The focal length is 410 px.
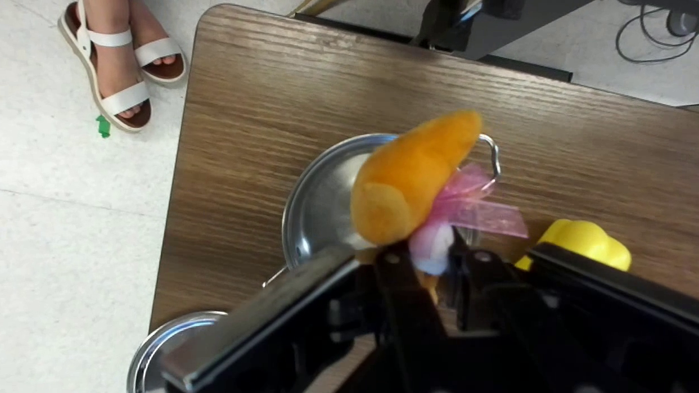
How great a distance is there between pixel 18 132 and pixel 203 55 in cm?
97.8

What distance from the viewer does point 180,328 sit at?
243 mm

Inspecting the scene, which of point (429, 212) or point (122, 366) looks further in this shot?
point (122, 366)

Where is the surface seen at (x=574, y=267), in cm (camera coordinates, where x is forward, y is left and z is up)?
(11.7, -6.4, -2.0)

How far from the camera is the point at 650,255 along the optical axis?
0.855 feet

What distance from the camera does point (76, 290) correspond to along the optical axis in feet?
3.25

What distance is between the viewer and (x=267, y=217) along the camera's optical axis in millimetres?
249

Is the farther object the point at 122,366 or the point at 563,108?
the point at 122,366

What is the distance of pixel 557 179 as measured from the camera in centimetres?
25.3

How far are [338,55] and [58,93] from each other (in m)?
0.97

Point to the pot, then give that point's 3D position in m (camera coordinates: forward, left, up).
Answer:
(320,210), at (0.240, 0.017, -0.008)

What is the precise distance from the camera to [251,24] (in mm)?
239

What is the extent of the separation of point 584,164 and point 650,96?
979 mm

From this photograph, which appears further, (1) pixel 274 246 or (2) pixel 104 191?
(2) pixel 104 191

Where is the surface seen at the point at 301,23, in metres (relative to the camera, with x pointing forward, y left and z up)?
(0.240, 0.028, 0.101)

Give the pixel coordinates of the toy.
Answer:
(414,176)

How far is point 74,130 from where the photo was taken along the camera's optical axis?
0.95 m

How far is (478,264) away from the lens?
4.91 inches

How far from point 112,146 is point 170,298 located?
857mm
